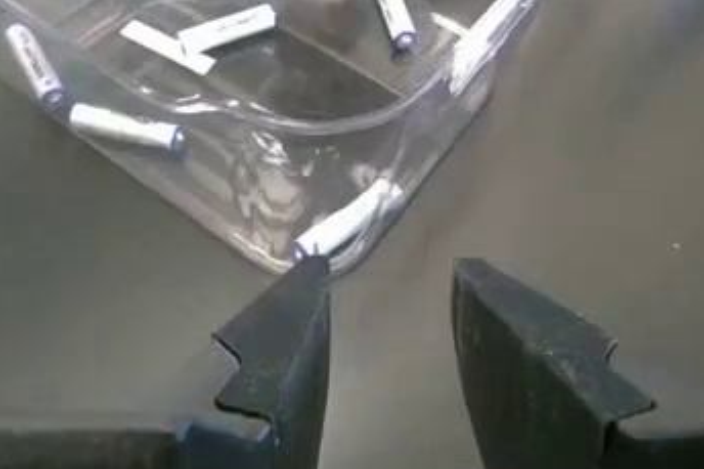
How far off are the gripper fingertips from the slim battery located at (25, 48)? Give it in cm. 22.6 centimetres
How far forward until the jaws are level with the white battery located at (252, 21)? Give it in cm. 19.9 centimetres
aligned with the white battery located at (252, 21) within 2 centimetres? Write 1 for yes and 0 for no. 0
